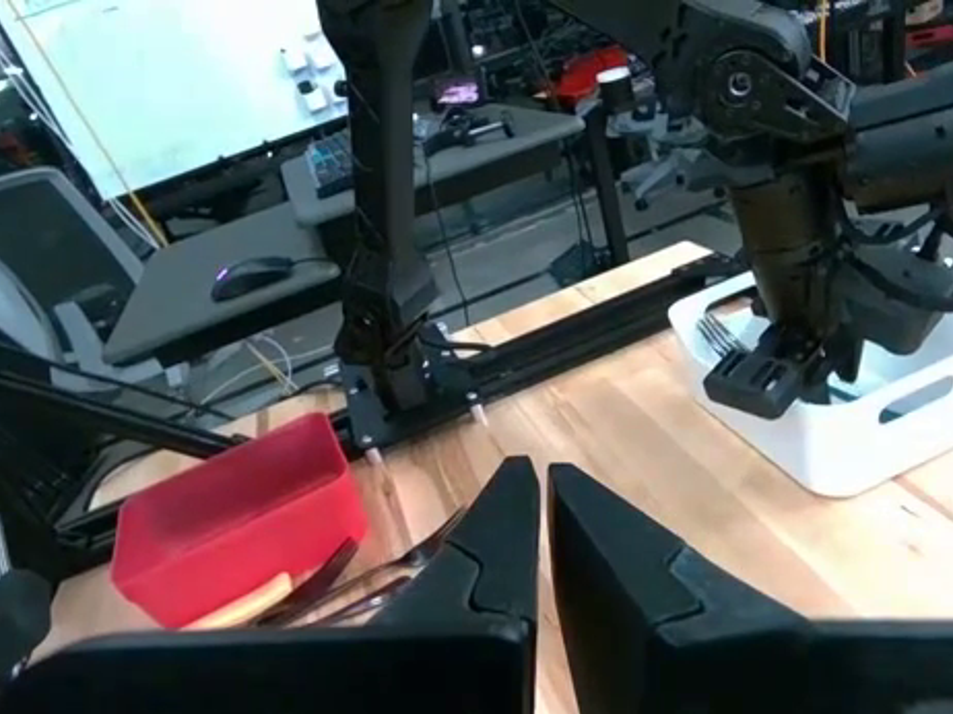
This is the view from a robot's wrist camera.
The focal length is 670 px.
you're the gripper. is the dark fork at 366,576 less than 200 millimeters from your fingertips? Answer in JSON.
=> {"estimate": false}
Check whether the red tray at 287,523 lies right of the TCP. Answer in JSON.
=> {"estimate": false}
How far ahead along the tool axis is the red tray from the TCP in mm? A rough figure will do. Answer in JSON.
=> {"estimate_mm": 331}
